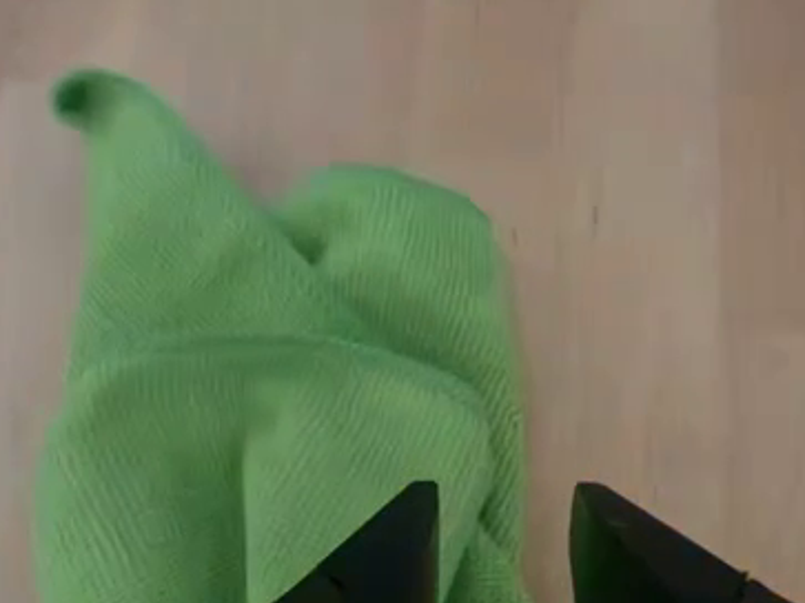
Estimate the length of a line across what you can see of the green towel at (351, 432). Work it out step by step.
Actual span ≈ 10.7 cm
Edge pixels: (58, 418), (521, 441)
Span in pixels = sqrt((521 - 58)^2 + (441 - 418)^2) = 464 px
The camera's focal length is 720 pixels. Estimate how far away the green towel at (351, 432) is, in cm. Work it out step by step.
Distance = focal length * actual span / span in pixels = 720 * 10.7 / 464 = 16.6 cm
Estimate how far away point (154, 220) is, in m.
0.186
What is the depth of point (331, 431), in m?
0.162
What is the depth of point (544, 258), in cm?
20.9
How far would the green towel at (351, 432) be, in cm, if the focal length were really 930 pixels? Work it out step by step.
Distance = focal length * actual span / span in pixels = 930 * 10.7 / 464 = 21.4 cm
